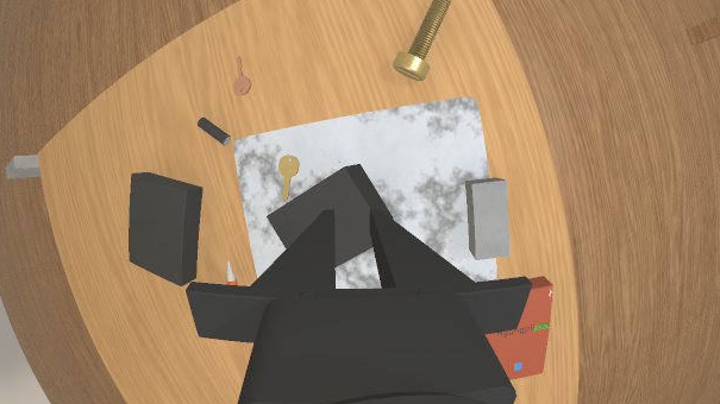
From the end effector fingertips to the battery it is 28 centimetres.
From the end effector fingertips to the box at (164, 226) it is 32 centimetres.
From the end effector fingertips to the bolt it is 24 centimetres.
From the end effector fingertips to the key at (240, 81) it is 29 centimetres.
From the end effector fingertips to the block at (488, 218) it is 19 centimetres.
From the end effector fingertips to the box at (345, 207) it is 11 centimetres.
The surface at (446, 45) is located 26 centimetres from the end effector's fingertips.
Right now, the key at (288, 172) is 22 centimetres from the gripper tips.
